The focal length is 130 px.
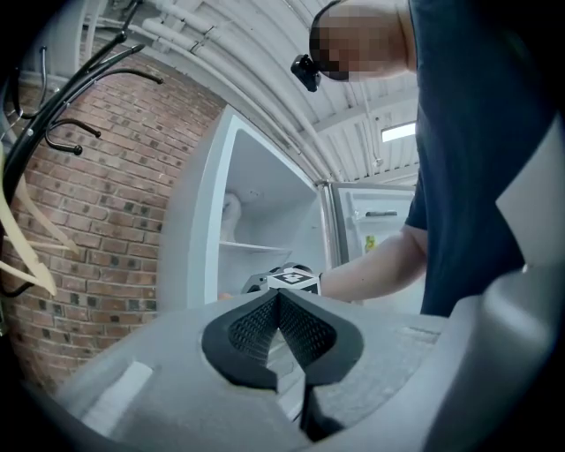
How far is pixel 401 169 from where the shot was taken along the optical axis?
2256 mm

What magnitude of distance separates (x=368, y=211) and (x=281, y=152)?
1.256ft

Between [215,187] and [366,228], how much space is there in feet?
1.586

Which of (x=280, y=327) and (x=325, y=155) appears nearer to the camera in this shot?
(x=280, y=327)

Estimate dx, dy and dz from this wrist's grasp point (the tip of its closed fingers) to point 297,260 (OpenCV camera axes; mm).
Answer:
(60, 100, 448)

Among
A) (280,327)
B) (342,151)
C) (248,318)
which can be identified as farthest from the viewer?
(342,151)

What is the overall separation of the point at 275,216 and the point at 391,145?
2.674m

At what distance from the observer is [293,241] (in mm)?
585

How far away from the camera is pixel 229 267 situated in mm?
611

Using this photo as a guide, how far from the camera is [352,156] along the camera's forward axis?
2.170 meters

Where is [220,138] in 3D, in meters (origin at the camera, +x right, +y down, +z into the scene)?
(-0.107, -0.151, 0.194)

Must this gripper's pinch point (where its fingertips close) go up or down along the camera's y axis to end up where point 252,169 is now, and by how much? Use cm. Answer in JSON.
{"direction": "up", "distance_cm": 21.8}

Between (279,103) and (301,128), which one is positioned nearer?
(279,103)

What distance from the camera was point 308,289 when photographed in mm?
186

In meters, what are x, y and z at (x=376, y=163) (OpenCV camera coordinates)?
(1.503, -0.980, 1.752)

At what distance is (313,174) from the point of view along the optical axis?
213.1 cm

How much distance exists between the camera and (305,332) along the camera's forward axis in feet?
0.234

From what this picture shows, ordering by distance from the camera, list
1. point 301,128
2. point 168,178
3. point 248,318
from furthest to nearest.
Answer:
1. point 301,128
2. point 168,178
3. point 248,318

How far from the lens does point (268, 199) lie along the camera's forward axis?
0.556 meters

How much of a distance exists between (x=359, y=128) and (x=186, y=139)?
2195 mm

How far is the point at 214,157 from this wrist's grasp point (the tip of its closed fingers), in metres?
0.208

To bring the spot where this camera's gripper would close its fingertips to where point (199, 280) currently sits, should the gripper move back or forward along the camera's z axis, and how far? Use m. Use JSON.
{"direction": "forward", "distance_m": 0.028}

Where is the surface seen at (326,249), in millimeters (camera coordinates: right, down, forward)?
(170, 94, 495)

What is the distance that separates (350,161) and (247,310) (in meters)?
2.913

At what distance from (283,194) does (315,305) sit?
488 mm

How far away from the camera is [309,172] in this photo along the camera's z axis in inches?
82.80
